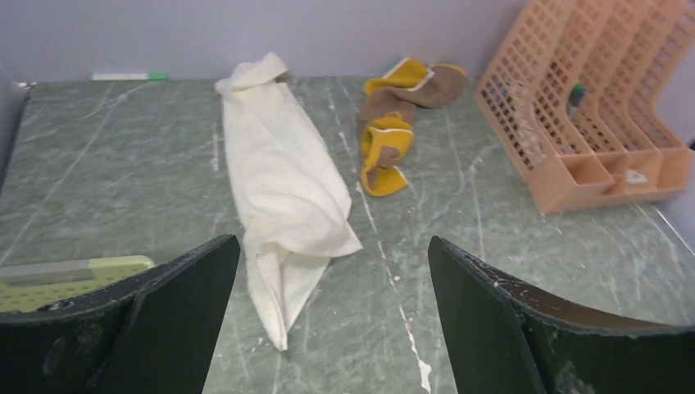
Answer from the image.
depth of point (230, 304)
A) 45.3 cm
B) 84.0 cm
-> A
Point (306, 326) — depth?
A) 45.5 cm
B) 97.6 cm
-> A
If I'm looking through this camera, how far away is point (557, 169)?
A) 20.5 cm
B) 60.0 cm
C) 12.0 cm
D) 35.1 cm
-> B
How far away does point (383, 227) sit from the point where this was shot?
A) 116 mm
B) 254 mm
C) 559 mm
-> C
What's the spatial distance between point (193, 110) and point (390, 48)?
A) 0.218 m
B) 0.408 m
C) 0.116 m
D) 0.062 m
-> B
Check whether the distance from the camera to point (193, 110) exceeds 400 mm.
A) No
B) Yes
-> B
